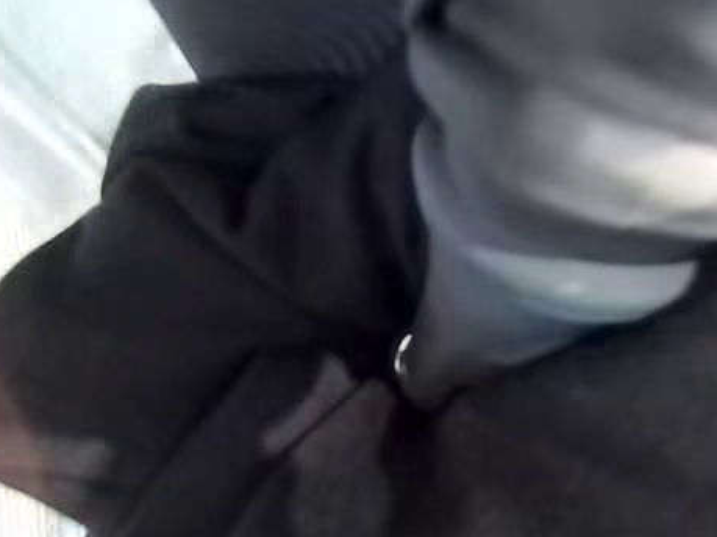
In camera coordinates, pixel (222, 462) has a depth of 9.4 cm.
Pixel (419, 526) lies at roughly 7.2 cm from the camera.
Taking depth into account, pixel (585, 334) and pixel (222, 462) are 7.0 cm apart.
